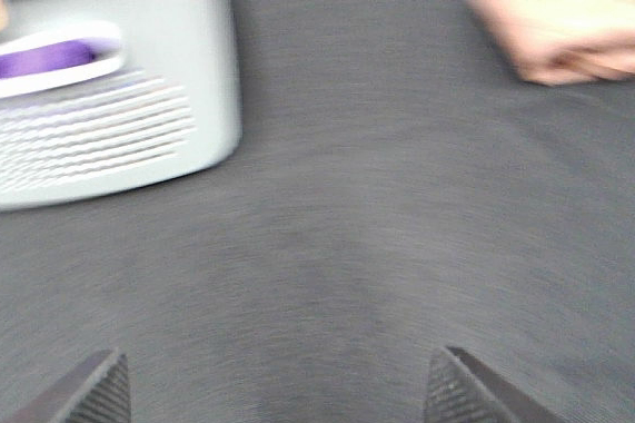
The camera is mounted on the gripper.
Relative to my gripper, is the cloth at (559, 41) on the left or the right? right
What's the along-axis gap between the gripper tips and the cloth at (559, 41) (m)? 0.367 meters
